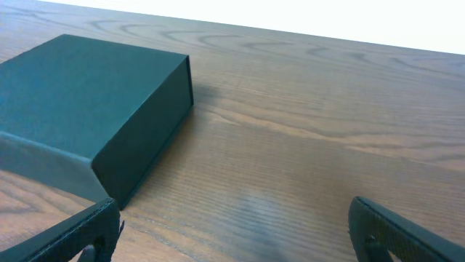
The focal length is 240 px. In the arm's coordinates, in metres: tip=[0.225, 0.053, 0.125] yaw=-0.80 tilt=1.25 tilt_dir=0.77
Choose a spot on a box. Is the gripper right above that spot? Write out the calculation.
Box: pixel (138, 135)
Going straight down, the gripper lands: below the image
Offset right in the image ≈ -0.093 m
Offset up in the image ≈ 0.124 m
Image right, in the arm's axes = (cos(yaw), sin(yaw)) = (cos(-0.80), sin(-0.80)) = (0.697, -0.717)
Image up, in the arm's axes = (-sin(yaw), cos(yaw)) = (0.717, 0.697)
Move = offset right × image right + offset up × image up = -0.093 × (0.697, -0.717) + 0.124 × (0.717, 0.697) = (0.024, 0.153) m
Goal = tip + move = (0.225, 0.053) + (0.024, 0.153) = (0.249, 0.206) m
Length of the move = √(0.024² + 0.153²) = 0.155 m
Lined up (within 0.02 m)? 0.155 ≥ 0.02, so no
